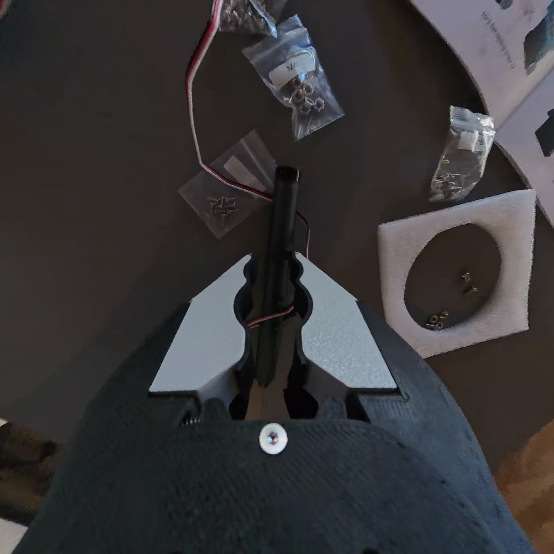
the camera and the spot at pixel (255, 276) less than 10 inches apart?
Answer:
yes
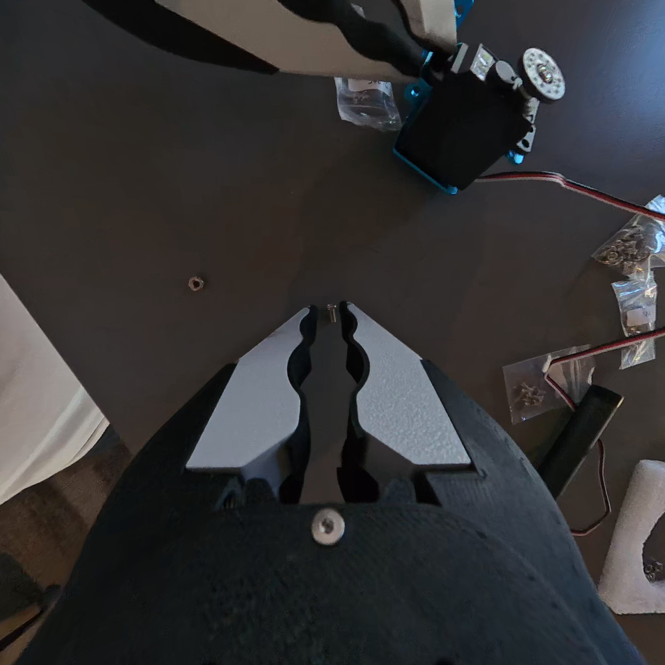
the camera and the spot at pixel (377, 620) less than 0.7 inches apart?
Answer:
no
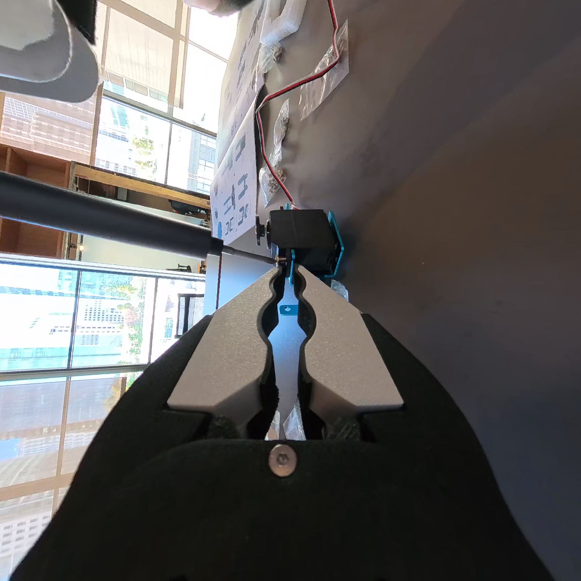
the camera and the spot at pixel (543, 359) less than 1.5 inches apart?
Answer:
no
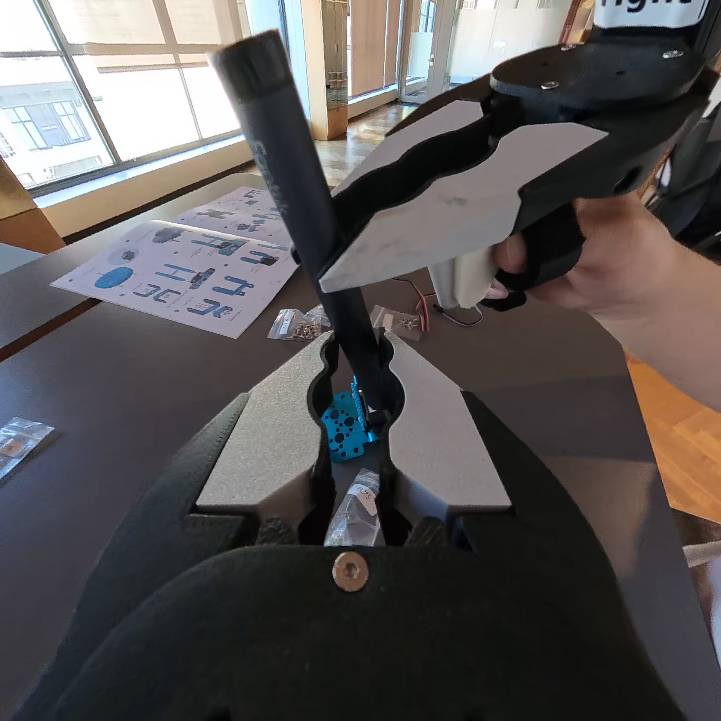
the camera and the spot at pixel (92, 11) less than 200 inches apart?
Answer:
yes
